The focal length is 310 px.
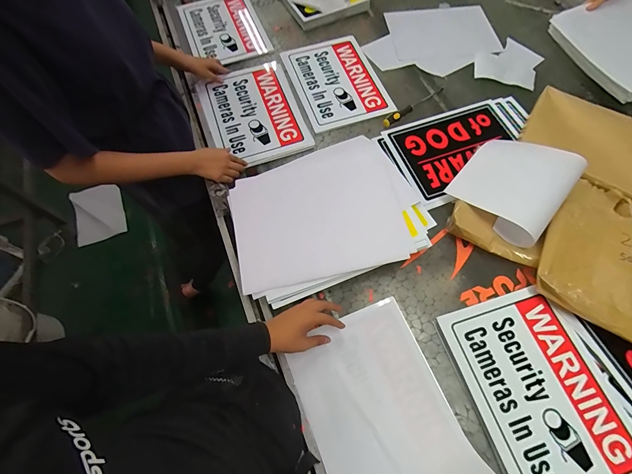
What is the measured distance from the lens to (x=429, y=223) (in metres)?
0.683

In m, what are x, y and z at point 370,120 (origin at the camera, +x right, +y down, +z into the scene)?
(0.158, -0.338, 0.890)

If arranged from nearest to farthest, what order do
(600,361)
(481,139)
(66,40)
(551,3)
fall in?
(66,40) < (600,361) < (481,139) < (551,3)

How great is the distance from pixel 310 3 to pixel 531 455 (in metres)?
1.388

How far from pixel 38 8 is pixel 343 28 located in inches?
36.02

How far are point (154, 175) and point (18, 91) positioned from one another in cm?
24.3

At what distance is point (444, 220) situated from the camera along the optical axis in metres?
0.748

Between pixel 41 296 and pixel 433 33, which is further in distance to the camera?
pixel 41 296

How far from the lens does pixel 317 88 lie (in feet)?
3.087

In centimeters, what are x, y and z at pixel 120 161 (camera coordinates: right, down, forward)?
(-39.6, -15.2, 62.1)

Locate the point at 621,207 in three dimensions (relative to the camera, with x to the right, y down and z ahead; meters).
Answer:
(0.730, -0.070, 0.734)

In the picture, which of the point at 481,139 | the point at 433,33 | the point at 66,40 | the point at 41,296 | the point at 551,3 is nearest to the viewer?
the point at 66,40

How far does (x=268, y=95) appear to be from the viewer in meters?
0.924

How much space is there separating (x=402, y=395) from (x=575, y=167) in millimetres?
633

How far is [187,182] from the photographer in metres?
0.729

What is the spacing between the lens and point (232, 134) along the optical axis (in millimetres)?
868

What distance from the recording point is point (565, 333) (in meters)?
0.626

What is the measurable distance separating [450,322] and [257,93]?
81.7 centimetres

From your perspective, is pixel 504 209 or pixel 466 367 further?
pixel 504 209

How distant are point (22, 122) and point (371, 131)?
2.466ft

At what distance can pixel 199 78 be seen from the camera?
948 millimetres

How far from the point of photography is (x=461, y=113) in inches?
35.13
